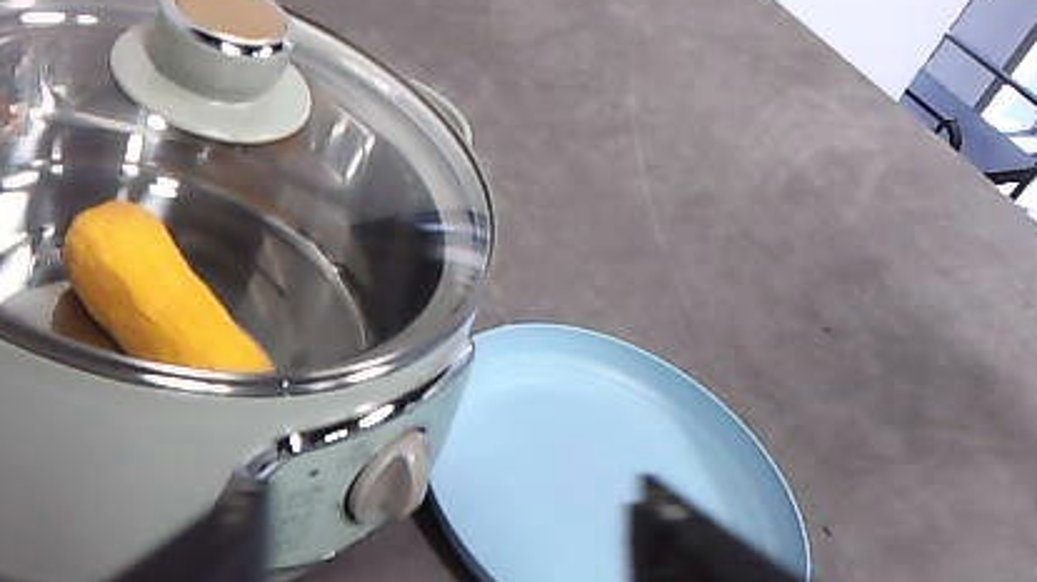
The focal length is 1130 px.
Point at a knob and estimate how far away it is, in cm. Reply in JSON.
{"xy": [388, 490], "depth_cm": 39.8}
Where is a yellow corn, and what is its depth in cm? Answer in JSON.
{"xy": [131, 273], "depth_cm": 42.4}
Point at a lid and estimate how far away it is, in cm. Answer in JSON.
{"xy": [11, 96], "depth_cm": 44.7}
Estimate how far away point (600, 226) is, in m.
0.731
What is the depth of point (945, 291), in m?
0.830
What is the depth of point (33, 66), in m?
0.450
